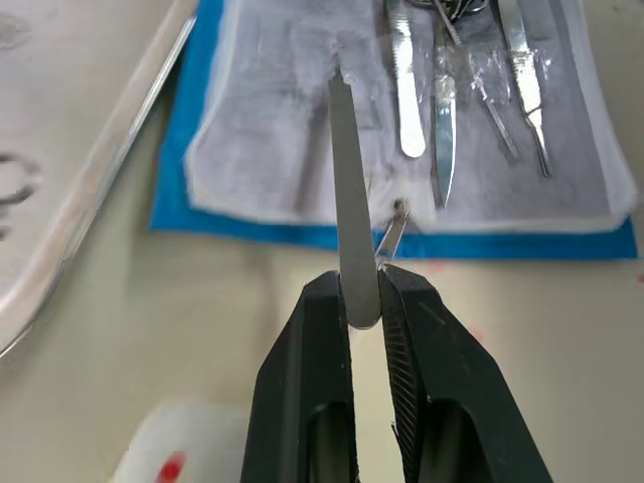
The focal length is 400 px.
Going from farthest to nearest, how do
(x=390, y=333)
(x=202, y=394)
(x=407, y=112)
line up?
(x=407, y=112) > (x=202, y=394) > (x=390, y=333)

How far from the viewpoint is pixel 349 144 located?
0.438 feet

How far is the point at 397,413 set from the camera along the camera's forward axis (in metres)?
0.076

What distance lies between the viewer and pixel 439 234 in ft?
0.512

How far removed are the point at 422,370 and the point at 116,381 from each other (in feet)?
0.426

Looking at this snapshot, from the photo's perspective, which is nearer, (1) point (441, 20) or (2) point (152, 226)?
(2) point (152, 226)

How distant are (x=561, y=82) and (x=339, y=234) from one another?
14.7 centimetres

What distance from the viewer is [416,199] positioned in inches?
6.30

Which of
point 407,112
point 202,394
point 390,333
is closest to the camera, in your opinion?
point 390,333

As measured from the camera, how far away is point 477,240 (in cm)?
15.5

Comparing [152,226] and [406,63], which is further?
[406,63]

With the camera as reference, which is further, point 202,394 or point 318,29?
point 318,29

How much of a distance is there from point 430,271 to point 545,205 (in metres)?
0.055

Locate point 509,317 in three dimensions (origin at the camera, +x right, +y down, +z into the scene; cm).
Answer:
(7.0, 3.0, 14.9)

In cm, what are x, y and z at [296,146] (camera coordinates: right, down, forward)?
(-1.2, -3.8, 16.4)

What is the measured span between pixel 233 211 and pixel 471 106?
11.4cm

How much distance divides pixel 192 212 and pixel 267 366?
9.6 centimetres

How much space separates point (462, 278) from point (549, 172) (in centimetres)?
6.0

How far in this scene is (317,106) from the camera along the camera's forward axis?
6.84 inches

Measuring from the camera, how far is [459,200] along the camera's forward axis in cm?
16.0

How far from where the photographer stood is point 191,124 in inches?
6.46

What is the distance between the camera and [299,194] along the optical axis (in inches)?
6.04

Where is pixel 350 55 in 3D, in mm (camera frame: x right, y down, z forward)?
(12, -85, 184)
